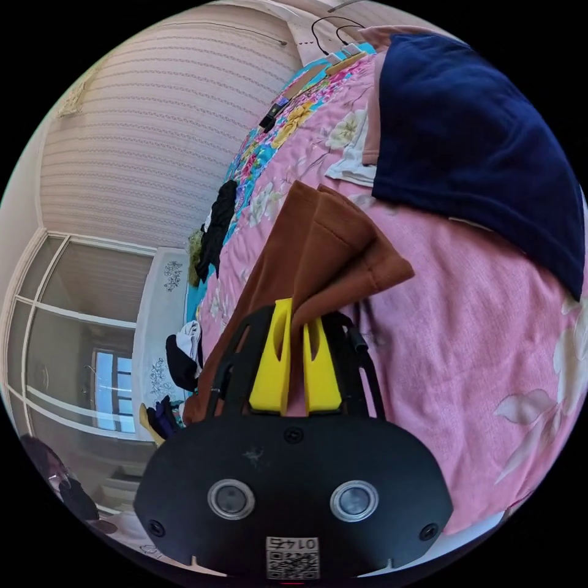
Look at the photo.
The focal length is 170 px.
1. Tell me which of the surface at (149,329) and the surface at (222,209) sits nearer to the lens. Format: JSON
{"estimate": "surface at (222,209)"}
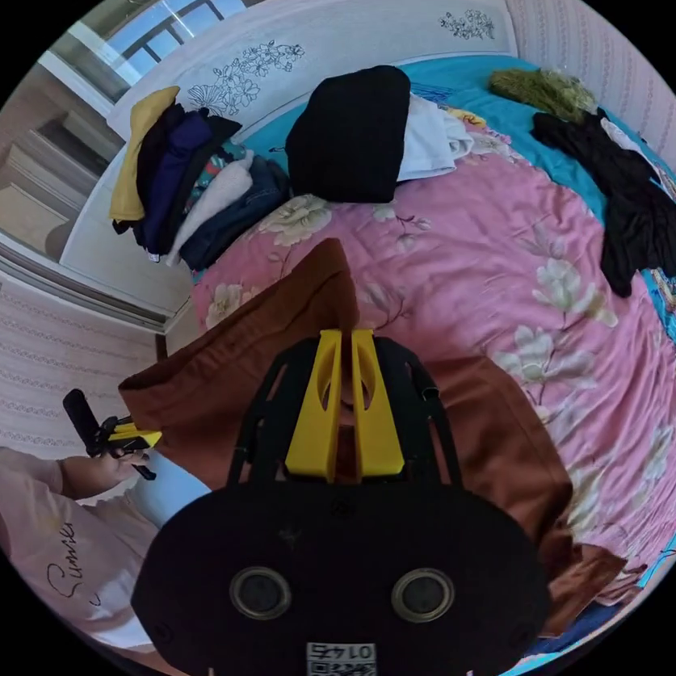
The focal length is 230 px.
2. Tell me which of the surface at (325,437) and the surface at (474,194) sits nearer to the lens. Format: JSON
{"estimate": "surface at (325,437)"}
